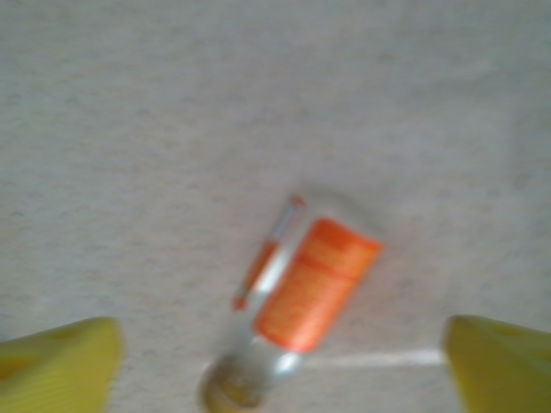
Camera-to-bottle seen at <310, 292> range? 17.4 centimeters.
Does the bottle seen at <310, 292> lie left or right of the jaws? Right.
